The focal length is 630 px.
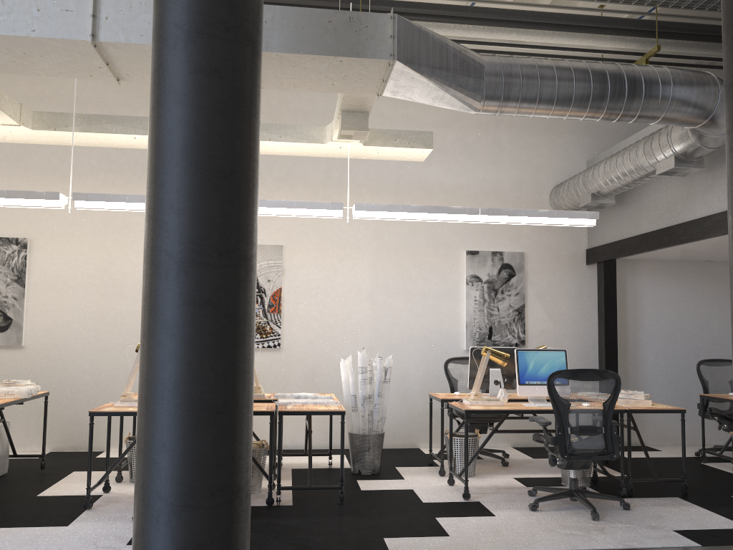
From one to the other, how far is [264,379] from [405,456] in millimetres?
1801

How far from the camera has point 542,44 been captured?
22.6ft

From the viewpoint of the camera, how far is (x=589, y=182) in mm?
6778

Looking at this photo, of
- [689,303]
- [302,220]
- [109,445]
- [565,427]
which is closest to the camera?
[565,427]

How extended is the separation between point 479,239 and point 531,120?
1.64 meters

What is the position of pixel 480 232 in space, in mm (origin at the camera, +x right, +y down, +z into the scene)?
(1381, -634, 7675)

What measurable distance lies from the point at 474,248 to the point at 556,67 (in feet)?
11.9

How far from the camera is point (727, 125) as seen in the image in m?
3.55

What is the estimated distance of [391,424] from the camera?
7.37 m

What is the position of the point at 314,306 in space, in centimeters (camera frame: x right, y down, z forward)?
(-60, 26, 737)

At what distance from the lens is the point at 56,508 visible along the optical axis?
473cm

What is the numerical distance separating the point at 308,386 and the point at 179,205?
473 cm

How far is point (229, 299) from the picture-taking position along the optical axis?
112 inches

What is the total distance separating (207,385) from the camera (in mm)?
2776

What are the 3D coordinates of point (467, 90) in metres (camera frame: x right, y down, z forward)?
(0.65, -1.25, 4.08)

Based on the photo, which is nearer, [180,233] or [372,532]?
[180,233]

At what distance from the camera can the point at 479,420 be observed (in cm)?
653

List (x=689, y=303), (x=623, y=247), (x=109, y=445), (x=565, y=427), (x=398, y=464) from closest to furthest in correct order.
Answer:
1. (x=565, y=427)
2. (x=109, y=445)
3. (x=398, y=464)
4. (x=623, y=247)
5. (x=689, y=303)

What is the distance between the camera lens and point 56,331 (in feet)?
23.0

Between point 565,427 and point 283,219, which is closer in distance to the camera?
point 565,427

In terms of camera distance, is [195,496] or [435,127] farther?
[435,127]

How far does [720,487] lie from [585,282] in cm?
286

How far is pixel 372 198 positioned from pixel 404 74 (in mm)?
3503
